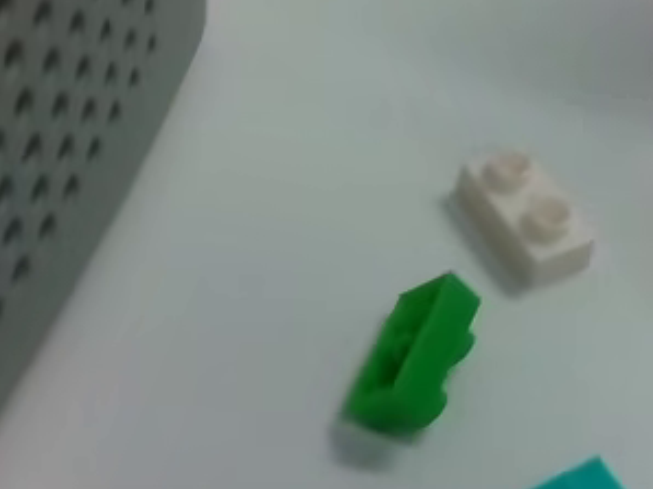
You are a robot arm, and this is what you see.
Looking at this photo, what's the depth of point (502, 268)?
Around 28.8 cm.
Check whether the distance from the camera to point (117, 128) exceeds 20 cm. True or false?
true
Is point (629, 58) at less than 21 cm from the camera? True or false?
false
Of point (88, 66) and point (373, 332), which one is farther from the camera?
I think point (373, 332).
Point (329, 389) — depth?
Close to 26.5 cm.
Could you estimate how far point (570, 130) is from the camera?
It's roughly 31.6 cm from the lens.
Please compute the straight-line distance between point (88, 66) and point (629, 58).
Close to 15.4 cm.
